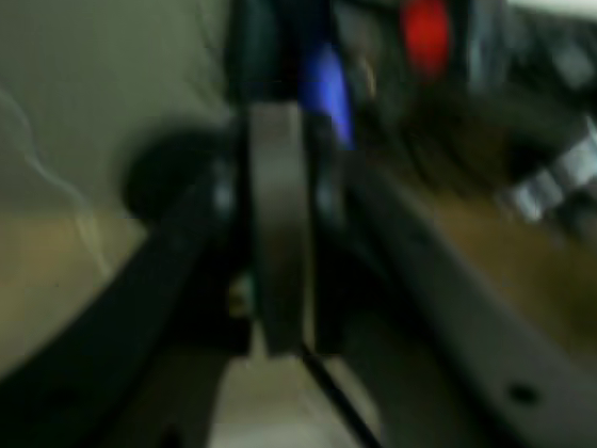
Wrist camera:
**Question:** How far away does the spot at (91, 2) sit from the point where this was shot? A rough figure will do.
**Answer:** The spot at (91, 2) sits about 80 cm away.

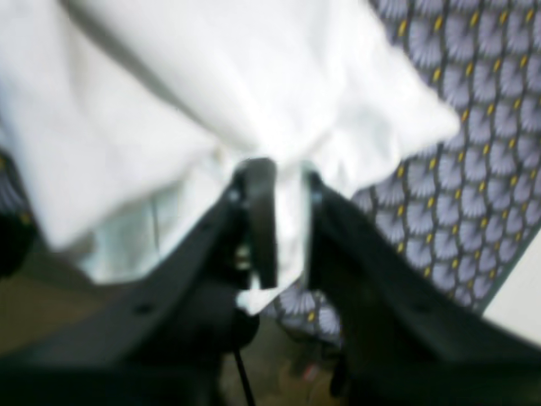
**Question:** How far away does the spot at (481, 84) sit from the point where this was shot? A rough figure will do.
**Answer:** The spot at (481, 84) sits about 21 cm away.

